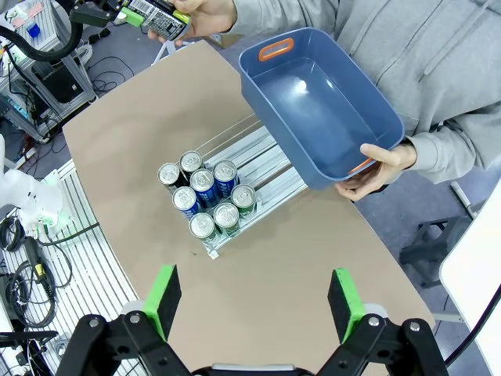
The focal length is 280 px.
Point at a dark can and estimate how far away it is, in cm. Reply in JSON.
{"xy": [225, 170], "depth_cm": 59.7}
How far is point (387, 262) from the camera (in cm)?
66.7
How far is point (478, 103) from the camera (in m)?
0.39
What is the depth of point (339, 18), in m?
0.53
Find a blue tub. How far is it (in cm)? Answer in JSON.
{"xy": [321, 107], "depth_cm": 53.0}
